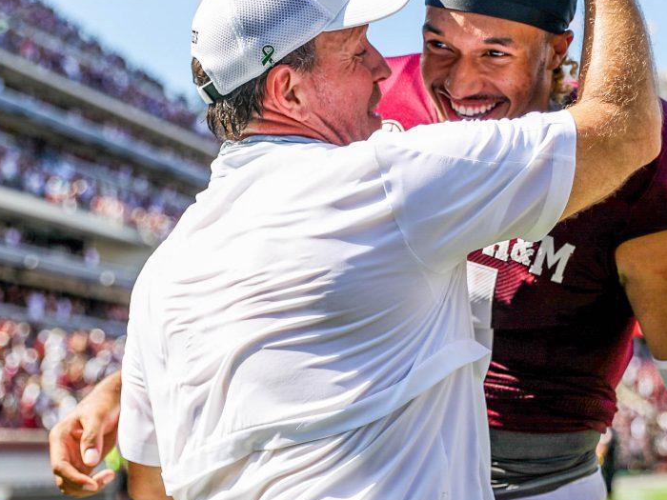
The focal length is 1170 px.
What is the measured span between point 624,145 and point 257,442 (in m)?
0.76

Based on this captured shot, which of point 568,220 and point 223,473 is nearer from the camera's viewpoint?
point 223,473

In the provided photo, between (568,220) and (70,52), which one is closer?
(568,220)

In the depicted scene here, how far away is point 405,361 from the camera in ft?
6.01

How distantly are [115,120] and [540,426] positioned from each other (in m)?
47.8

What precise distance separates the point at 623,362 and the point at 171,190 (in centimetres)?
5188

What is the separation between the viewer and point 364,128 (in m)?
2.10

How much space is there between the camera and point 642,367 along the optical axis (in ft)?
161

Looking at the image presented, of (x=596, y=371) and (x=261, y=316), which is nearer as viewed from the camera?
(x=261, y=316)

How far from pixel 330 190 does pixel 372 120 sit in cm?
33

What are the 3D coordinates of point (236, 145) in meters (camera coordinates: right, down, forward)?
(-0.17, -0.18, 2.06)

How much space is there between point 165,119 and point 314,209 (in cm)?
5131

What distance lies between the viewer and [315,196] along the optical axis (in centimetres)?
184

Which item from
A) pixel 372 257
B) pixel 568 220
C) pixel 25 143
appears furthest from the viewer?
pixel 25 143

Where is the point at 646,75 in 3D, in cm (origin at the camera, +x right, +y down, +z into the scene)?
(52, -29, 192)

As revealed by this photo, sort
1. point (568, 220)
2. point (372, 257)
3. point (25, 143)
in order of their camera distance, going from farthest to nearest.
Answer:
point (25, 143) → point (568, 220) → point (372, 257)

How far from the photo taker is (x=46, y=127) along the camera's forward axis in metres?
43.9

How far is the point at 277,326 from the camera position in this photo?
1.84 metres

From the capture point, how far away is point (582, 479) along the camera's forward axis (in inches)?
105

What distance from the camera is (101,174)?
4607cm

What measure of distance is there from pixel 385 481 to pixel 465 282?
15.9 inches

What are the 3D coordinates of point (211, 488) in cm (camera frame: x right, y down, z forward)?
(-20, 40, 196)

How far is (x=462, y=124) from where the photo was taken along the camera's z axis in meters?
1.87
